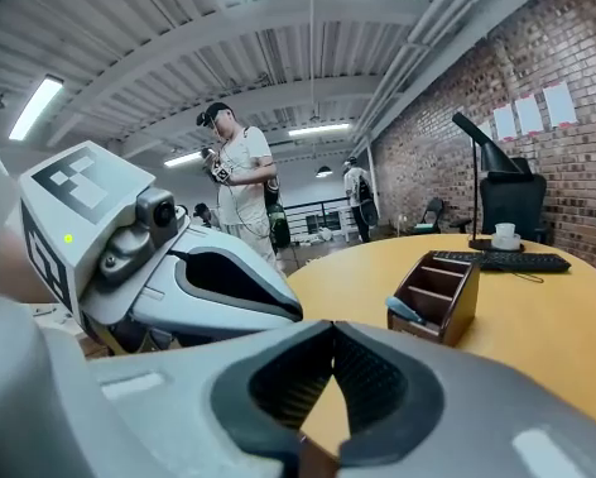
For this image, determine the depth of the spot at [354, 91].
244.1 centimeters
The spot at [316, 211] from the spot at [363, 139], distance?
225.4 centimeters
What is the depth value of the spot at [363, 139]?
429.5 centimeters
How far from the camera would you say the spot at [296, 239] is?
480.9 centimeters
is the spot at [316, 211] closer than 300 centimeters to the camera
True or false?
false
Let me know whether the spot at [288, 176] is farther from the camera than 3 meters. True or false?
true
